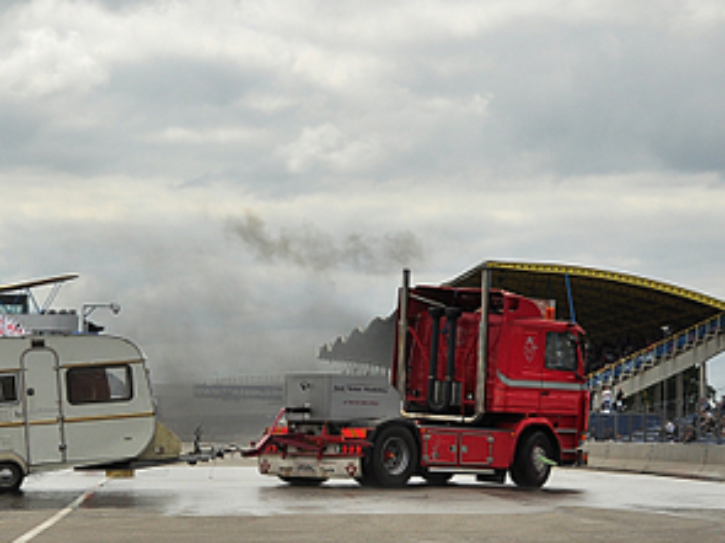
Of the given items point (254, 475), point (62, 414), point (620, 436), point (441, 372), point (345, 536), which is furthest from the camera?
point (620, 436)

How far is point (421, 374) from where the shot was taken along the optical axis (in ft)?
98.8

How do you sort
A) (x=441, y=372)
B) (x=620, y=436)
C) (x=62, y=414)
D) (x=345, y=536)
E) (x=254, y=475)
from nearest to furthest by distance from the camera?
(x=345, y=536) → (x=62, y=414) → (x=441, y=372) → (x=254, y=475) → (x=620, y=436)

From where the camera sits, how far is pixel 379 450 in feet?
96.4

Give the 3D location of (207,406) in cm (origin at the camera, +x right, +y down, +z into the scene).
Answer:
(-554, 485, 5649)

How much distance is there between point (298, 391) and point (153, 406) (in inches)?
168

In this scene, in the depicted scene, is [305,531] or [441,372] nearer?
[305,531]

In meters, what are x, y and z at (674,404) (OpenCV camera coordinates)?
(10.07, 4.33, 52.46)

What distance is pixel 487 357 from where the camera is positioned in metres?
29.7

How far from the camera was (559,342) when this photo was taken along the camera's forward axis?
30.5m

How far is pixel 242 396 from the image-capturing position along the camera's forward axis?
5231 centimetres

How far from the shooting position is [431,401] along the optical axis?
30.0 metres

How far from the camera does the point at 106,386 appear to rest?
25511 millimetres

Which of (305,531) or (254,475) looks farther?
(254,475)

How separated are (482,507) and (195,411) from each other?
3408 centimetres

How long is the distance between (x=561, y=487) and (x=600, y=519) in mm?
10239

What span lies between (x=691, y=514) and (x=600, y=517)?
1.43 m

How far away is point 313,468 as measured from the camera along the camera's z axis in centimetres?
2924

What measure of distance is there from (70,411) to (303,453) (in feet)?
18.3

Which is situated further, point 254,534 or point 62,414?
point 62,414

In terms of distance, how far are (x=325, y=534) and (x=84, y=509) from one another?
5.50 meters

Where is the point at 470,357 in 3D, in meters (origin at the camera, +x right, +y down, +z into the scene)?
(2.01, 1.62, 29.94)

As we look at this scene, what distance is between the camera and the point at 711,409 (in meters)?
45.9
